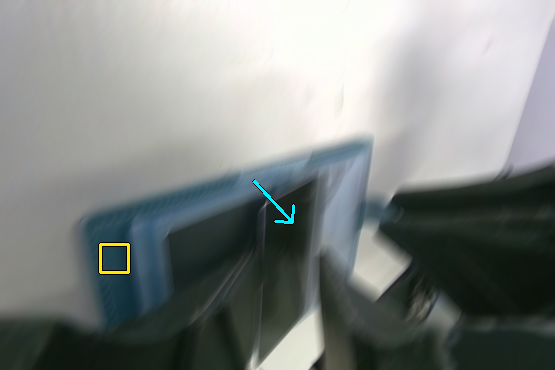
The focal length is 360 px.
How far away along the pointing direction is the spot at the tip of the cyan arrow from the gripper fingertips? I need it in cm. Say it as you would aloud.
two centimetres

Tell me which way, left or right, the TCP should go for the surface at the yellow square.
left

